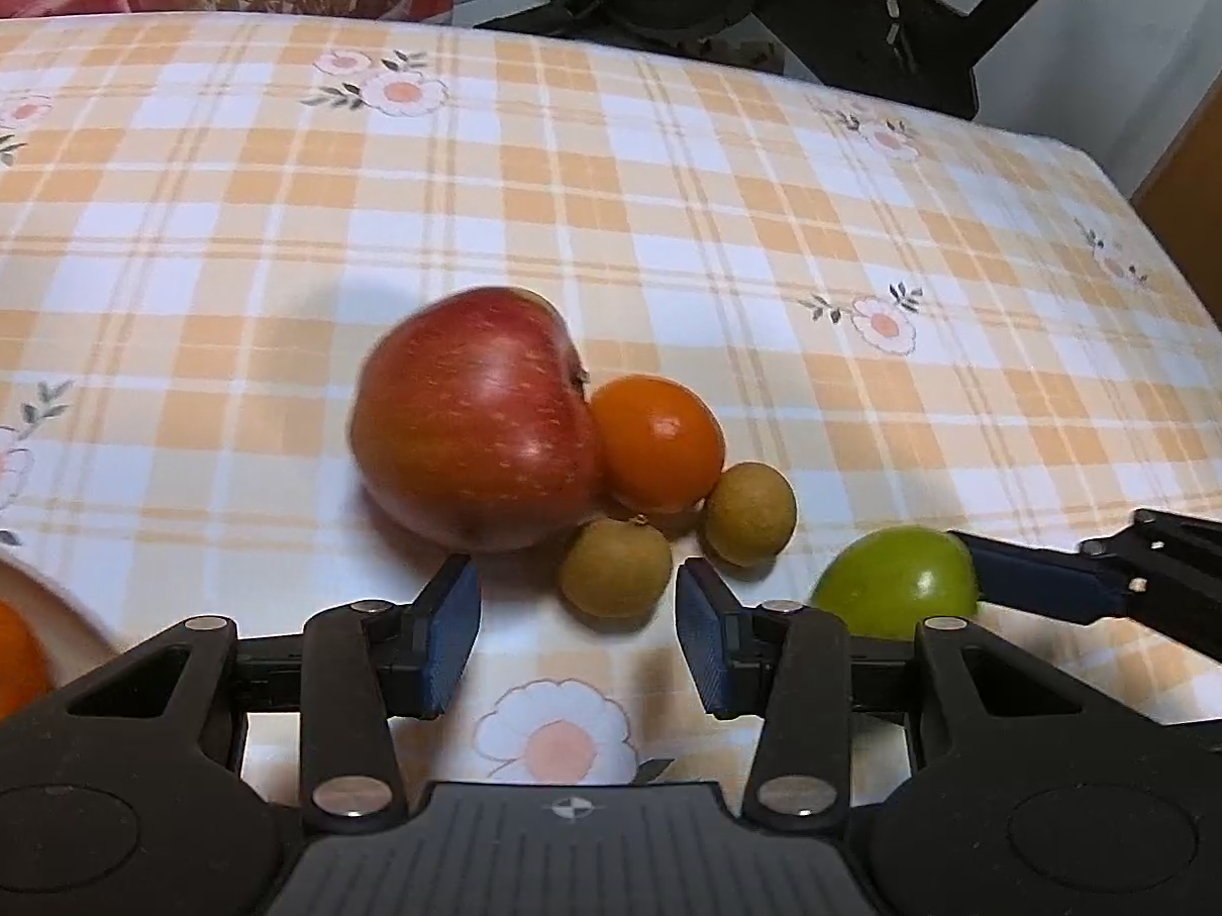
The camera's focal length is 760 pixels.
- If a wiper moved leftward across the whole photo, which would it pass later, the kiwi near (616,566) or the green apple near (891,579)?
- the kiwi
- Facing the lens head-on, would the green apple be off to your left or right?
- left
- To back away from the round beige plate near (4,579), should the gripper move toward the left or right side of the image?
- right
